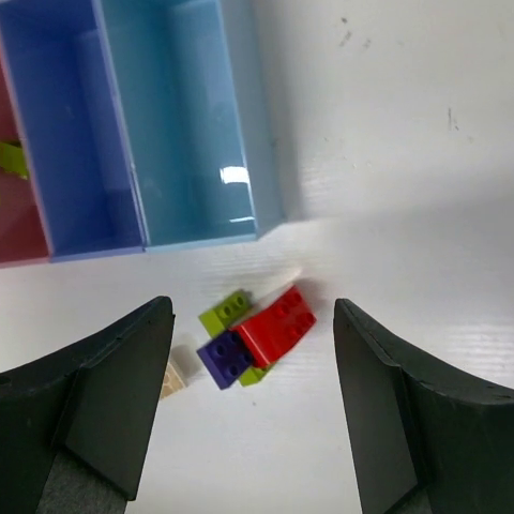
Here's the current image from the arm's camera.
Along the image's vertical axis, the light blue container at x=189, y=119 is displaced from the tan lego at x=174, y=377 in this direction: up.
To line up with the tan lego at x=174, y=377, the gripper should sidestep left.
Looking at the light blue container at x=189, y=119, you'd find the gripper off to the right in this shot.
